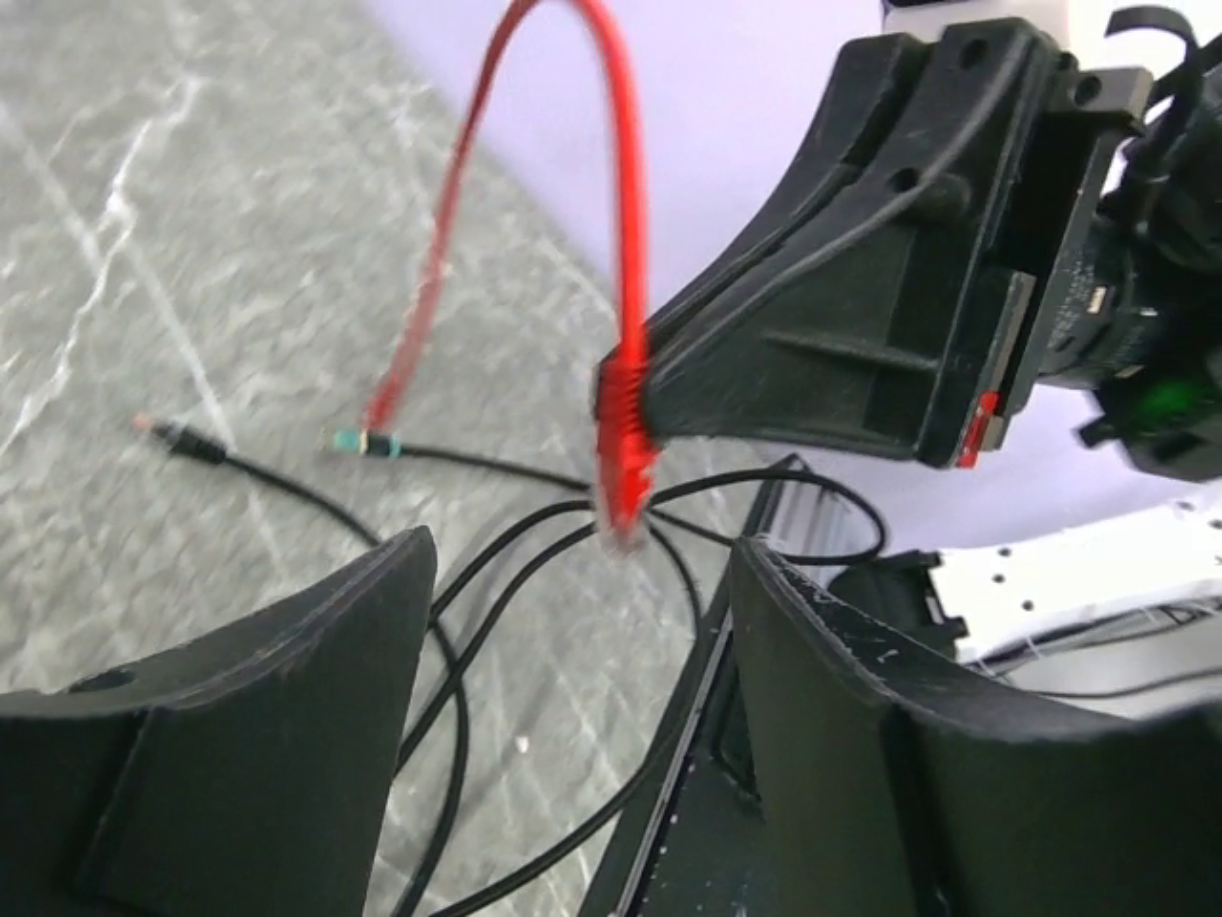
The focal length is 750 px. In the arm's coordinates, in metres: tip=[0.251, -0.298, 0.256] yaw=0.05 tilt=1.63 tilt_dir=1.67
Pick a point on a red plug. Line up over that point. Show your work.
Red plug: at (621, 440)
Where the gripper would land: (208, 844)
Offset right in the picture ~ -0.001 m
Offset up in the picture ~ 0.020 m
Picture right, in the arm's axes = (cos(yaw), sin(yaw)) = (cos(0.05), sin(0.05)) = (0.999, 0.050)
Picture up, in the arm's axes = (-sin(yaw), cos(yaw)) = (-0.050, 0.999)
Move = offset right * picture right + offset up * picture up = -0.001 * (0.999, 0.050) + 0.020 * (-0.050, 0.999) = (-0.002, 0.020) m
Target = tip + move = (0.251, -0.298) + (-0.002, 0.020) = (0.249, -0.278) m
Distance to move = sqrt((-0.002)**2 + 0.020**2) = 0.02010 m
Already lined up (within 0.02 m)? 0.02010 >= 0.02, so no
